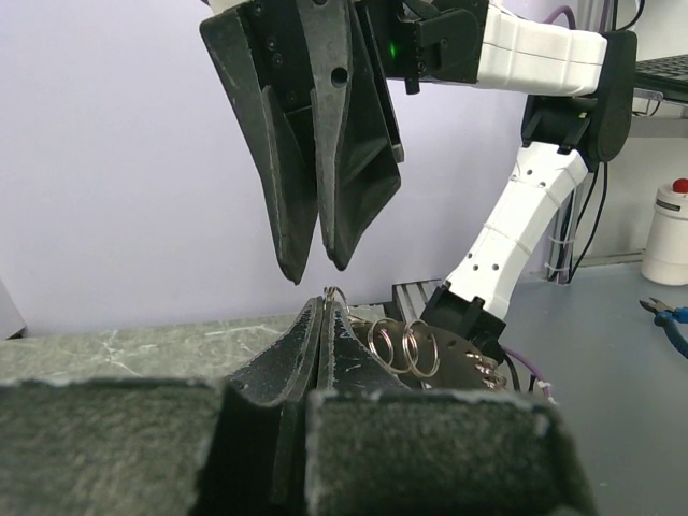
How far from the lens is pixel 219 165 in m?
0.686

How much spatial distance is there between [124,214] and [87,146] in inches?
4.69

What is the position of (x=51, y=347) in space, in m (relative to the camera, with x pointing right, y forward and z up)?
(-0.507, 0.724, -0.152)

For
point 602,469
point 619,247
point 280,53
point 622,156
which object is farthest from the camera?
point 619,247

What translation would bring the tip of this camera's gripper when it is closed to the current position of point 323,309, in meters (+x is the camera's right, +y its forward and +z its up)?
(0.000, -0.014, 0.002)

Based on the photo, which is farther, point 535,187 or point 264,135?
point 535,187

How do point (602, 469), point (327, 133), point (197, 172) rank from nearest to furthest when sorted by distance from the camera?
point (327, 133), point (602, 469), point (197, 172)

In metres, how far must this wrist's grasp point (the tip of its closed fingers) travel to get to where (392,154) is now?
0.100

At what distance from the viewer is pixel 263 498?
5.2 centimetres

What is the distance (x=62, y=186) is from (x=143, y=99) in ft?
0.682

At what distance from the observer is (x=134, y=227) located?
72.7cm

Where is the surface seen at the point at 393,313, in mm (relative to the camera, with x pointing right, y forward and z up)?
(90, 741, -93)

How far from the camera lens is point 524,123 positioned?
0.447 metres

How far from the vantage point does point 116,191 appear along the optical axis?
69.8 centimetres

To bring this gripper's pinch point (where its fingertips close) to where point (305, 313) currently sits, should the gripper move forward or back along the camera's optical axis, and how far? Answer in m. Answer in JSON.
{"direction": "back", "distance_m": 0.019}

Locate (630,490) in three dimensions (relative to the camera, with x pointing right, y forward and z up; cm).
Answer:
(28.3, 40.9, -22.6)

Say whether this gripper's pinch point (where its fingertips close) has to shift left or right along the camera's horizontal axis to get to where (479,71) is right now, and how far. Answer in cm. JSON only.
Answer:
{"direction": "right", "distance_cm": 11.5}

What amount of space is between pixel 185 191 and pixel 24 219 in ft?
0.934

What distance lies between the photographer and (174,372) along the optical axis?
636 mm

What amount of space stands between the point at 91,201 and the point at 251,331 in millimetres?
346

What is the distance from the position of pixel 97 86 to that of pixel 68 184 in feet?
0.564

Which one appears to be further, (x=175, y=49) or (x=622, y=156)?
(x=622, y=156)

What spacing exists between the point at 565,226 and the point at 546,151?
0.340 m

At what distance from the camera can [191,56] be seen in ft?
2.016

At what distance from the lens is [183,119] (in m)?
0.653

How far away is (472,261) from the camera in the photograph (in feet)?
1.527

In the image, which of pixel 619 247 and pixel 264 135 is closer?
pixel 264 135
